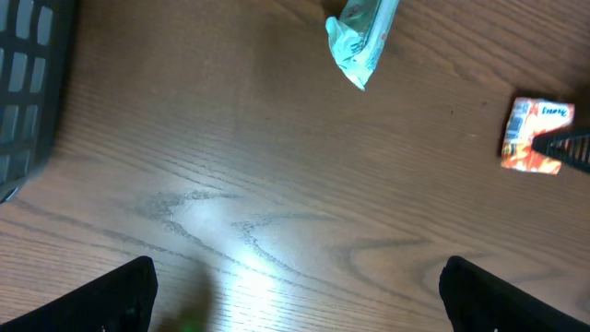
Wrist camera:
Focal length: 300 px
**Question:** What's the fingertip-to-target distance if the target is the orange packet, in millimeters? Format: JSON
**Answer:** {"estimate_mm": 350}

